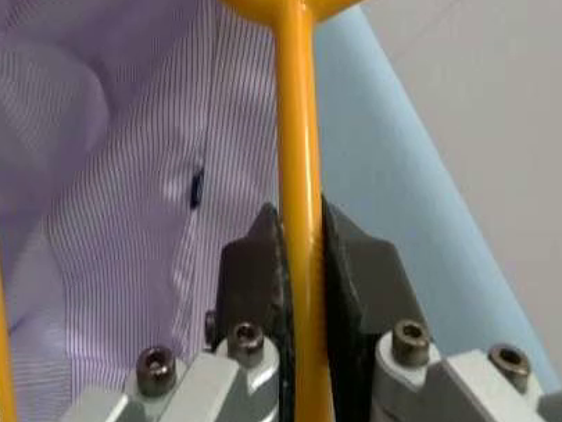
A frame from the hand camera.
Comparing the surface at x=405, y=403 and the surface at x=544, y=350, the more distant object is the surface at x=544, y=350.
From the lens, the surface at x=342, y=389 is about 10.0cm away.
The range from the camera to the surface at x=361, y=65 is 53.8cm.
